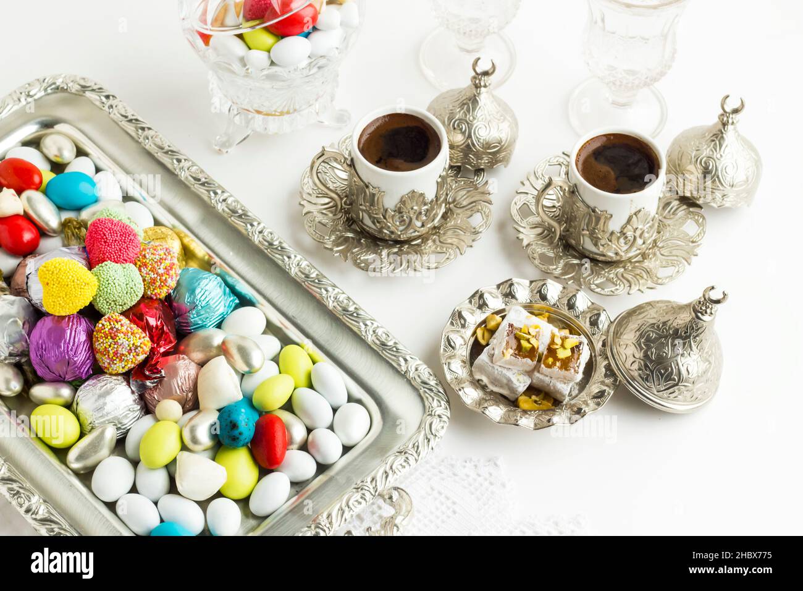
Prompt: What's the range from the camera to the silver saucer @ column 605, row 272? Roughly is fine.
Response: 33 inches

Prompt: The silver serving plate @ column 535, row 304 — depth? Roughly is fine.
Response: 32 inches

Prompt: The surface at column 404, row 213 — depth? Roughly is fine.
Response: 33 inches

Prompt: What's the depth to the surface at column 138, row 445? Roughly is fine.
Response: 30 inches

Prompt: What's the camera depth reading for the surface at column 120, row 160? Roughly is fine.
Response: 35 inches

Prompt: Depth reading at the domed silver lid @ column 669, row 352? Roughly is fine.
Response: 31 inches

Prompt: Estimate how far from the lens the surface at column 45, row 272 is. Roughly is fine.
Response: 30 inches

